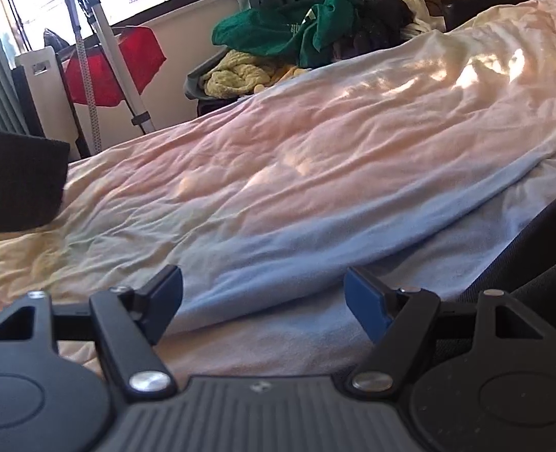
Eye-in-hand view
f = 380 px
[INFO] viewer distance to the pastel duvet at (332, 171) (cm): 38.0
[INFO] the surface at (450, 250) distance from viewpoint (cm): 24.5
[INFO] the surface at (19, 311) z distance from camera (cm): 7.6
